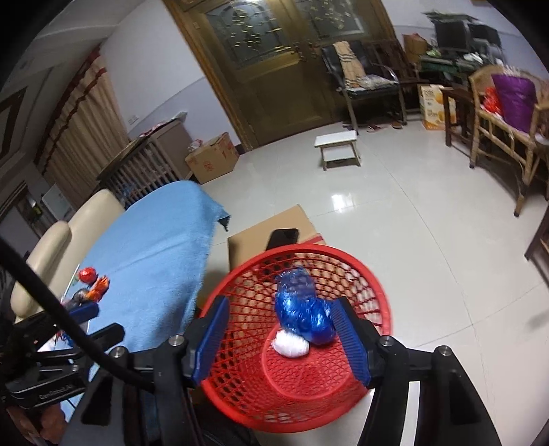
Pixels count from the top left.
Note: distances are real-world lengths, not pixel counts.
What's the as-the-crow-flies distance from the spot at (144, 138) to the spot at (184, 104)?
0.7 metres

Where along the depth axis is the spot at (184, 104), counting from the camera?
2.1 metres

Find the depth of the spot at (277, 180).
1.7 metres

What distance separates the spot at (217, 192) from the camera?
2.0 metres

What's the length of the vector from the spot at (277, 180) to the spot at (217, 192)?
0.7 metres

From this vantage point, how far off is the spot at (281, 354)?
0.3 metres

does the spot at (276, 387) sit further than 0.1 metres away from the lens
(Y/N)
Y

